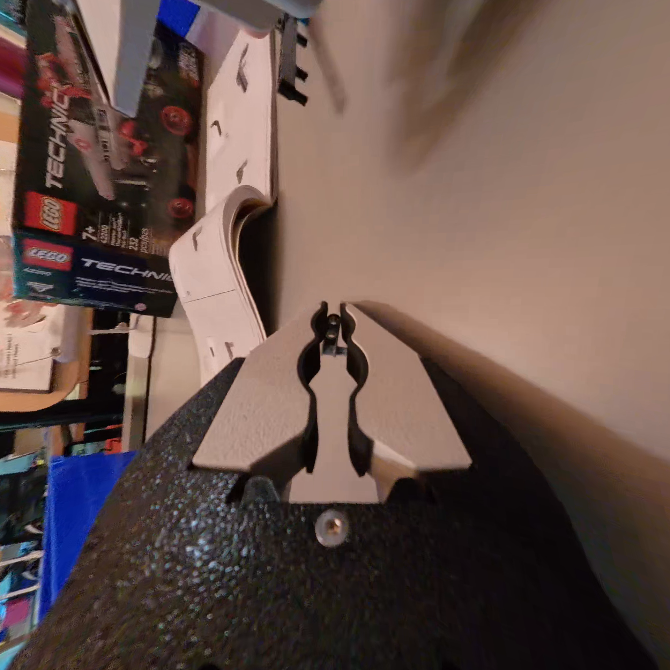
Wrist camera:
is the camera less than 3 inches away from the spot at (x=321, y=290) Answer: No.
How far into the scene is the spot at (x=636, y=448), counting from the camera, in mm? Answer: Its depth is about 76 millimetres.
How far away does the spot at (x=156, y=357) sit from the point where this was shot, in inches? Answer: The spot at (x=156, y=357) sits about 16.4 inches away.
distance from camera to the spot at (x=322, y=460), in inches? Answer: Its depth is about 6.3 inches.
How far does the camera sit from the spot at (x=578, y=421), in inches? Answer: It's 3.3 inches away.
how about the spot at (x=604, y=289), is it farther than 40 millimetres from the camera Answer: Yes.
